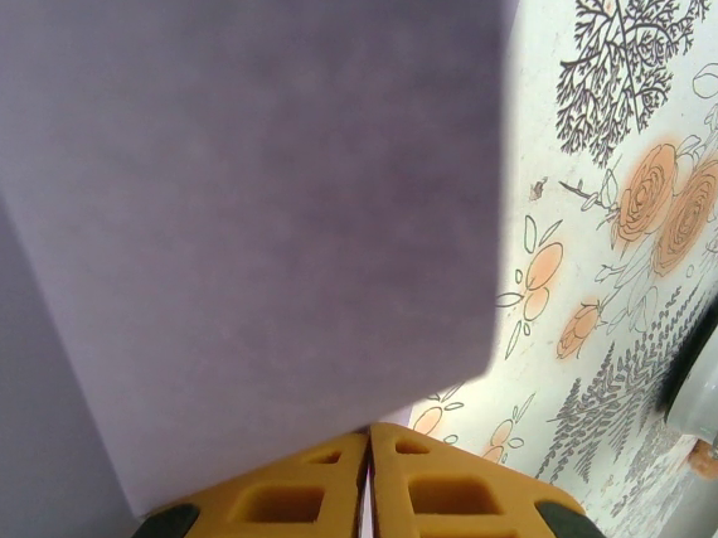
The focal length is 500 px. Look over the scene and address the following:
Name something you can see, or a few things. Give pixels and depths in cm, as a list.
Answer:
- paper [246, 189]: 6.2 cm
- tablecloth [636, 214]: 12.9 cm

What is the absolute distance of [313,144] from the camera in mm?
64

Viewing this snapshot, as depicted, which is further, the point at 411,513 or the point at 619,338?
the point at 619,338

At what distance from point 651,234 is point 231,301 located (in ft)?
0.415

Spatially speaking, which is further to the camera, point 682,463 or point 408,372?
point 682,463

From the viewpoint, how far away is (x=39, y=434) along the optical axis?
0.181 ft

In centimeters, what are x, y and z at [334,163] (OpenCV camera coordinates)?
(-0.3, -1.4, 6.8)

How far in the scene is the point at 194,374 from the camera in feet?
0.218

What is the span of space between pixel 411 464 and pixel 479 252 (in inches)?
1.56

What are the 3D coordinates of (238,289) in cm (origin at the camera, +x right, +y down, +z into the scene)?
(-1.6, 0.3, 6.6)

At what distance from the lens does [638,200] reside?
0.126 meters

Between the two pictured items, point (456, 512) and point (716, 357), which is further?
point (716, 357)

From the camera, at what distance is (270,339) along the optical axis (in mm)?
72

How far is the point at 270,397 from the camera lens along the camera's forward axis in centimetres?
7.6

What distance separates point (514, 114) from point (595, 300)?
0.249ft

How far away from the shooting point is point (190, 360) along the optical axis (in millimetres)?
65

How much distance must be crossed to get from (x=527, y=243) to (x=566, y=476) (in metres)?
0.139

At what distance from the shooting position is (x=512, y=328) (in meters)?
0.112
